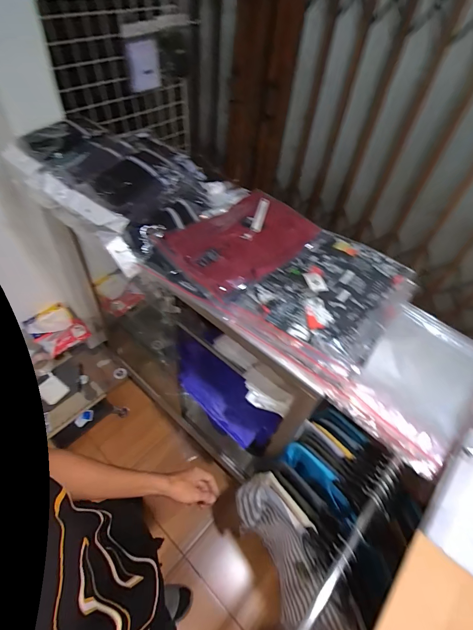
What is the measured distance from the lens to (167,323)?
1.572 metres

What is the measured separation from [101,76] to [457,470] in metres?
1.512

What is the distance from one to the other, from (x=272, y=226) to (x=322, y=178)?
4.317 ft

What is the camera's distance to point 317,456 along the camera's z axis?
894 millimetres

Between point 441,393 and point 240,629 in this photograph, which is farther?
point 240,629

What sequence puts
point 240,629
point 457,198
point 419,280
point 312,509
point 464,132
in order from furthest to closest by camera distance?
point 419,280, point 457,198, point 464,132, point 240,629, point 312,509

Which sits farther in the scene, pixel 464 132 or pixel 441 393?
pixel 464 132

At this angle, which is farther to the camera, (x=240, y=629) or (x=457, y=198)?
(x=457, y=198)

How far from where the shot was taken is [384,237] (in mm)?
1745

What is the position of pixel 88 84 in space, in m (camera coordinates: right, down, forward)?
(-0.503, -0.780, 1.089)

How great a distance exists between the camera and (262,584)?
1232mm

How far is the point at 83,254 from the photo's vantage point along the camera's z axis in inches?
51.32

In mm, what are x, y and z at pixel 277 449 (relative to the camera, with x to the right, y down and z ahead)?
(115, 380, 906)

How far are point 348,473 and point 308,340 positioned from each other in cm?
42.6

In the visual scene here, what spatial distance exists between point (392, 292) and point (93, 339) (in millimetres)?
1451

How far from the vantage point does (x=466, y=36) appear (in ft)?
3.762

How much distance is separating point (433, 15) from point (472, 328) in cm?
136.1

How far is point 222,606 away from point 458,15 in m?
2.339

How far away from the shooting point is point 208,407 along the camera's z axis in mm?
1048

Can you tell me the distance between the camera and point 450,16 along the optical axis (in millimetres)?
1158

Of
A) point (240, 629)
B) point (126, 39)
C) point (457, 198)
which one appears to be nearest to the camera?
point (126, 39)

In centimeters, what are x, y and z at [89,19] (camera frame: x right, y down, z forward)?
(-47.8, -96.4, 104.7)

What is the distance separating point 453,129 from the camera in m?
1.327
